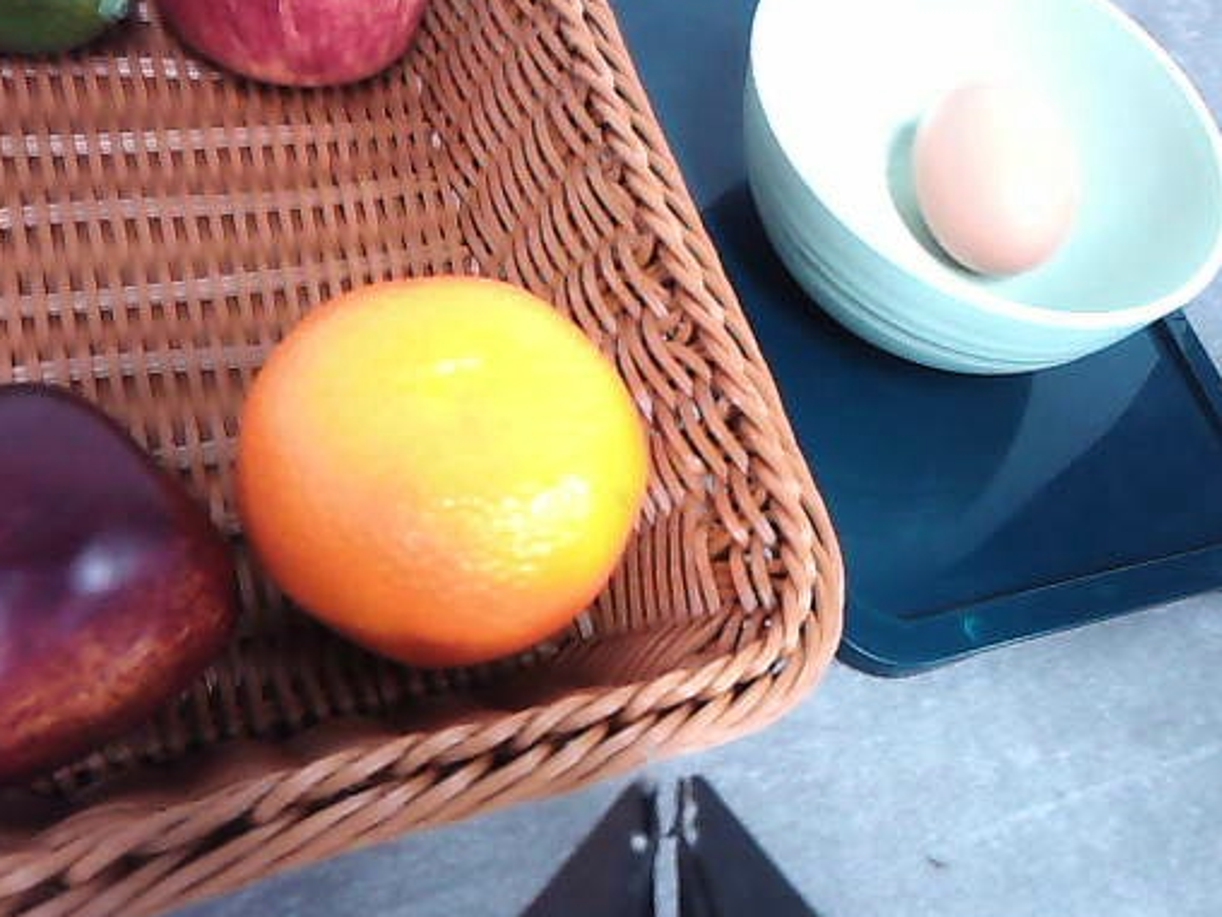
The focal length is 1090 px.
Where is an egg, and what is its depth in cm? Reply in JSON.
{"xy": [997, 164], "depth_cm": 33.1}
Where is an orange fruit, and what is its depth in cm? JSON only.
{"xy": [441, 465], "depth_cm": 18.8}
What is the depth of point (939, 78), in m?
0.345
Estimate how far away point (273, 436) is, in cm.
19.2
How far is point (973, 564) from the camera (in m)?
0.296
